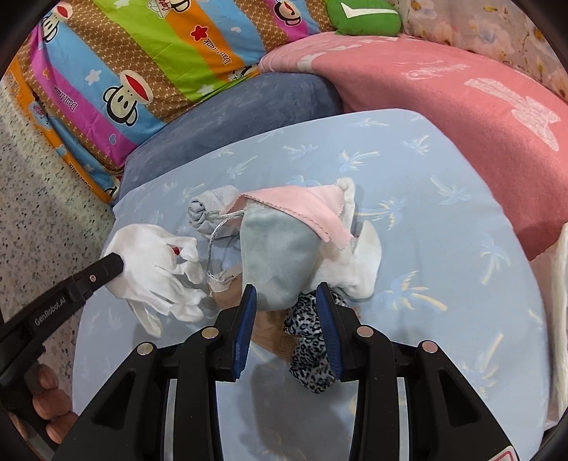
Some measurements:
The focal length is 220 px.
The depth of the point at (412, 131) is 24.9 centimeters.
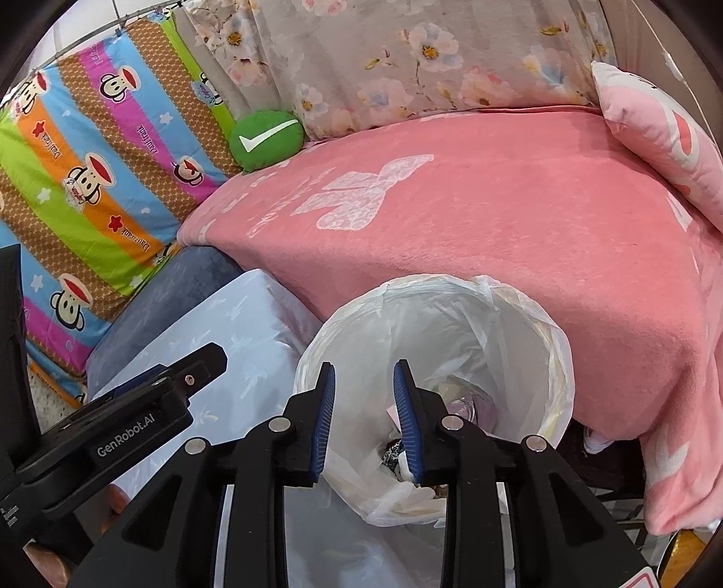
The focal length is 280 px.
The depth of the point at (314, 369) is 28.5 centimeters.
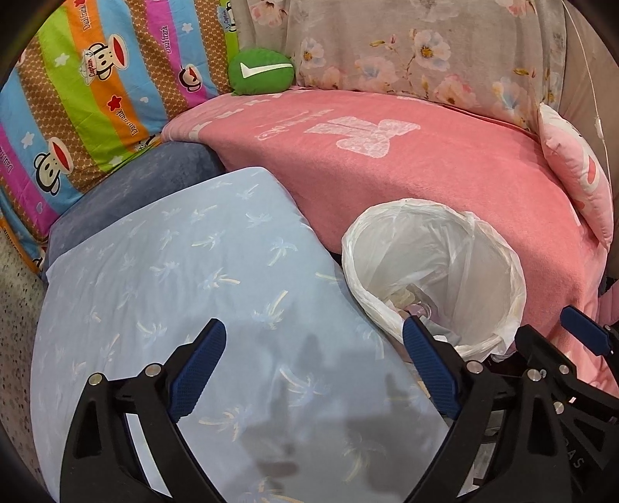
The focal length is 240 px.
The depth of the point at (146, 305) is 26.7 centimeters.
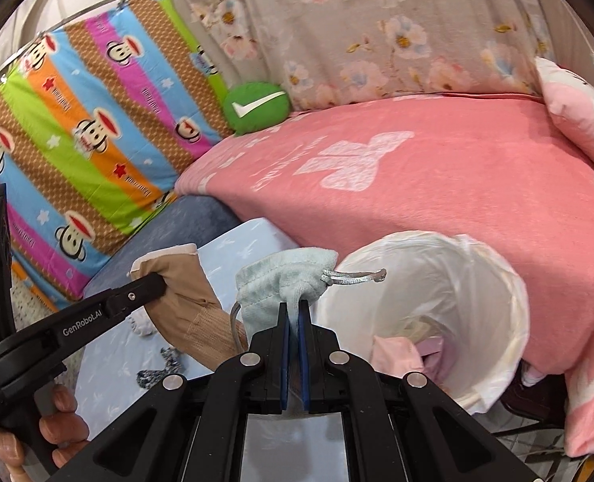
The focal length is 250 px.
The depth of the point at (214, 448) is 4.2 centimeters.
